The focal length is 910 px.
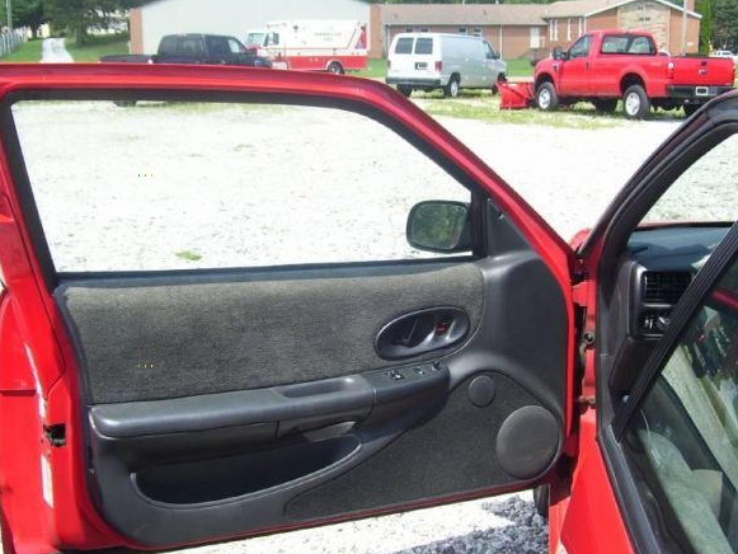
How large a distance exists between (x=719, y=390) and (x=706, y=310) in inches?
6.2

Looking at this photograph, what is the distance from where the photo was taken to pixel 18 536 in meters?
2.50

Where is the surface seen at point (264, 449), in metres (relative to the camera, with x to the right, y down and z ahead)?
(-0.29, 0.49, 2.57)

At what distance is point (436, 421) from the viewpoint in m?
2.67

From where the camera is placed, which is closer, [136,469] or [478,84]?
[136,469]

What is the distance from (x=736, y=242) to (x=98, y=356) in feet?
5.42

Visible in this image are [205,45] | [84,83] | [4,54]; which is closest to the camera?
[84,83]

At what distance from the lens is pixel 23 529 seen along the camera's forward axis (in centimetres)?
250

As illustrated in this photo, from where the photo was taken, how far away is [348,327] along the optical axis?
2.70 meters

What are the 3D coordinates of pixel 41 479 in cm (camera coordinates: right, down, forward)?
(-90, 56, 251)

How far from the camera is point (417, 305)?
2.74 metres

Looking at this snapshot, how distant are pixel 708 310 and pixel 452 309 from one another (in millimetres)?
1091

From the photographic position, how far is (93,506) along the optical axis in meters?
2.41

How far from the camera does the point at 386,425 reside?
263cm

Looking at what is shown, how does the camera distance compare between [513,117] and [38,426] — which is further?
[513,117]

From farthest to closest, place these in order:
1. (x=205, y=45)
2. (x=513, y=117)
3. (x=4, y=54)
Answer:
(x=4, y=54) → (x=205, y=45) → (x=513, y=117)

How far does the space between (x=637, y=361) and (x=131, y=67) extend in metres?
1.58

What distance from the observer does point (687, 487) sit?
1672 mm

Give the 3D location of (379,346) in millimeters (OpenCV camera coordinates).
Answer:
(31, 207, 2712)

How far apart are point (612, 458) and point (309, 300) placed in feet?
3.53

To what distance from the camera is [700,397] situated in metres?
1.79

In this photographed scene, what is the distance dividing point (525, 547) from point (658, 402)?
5.77ft

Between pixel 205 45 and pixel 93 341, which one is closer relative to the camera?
pixel 93 341
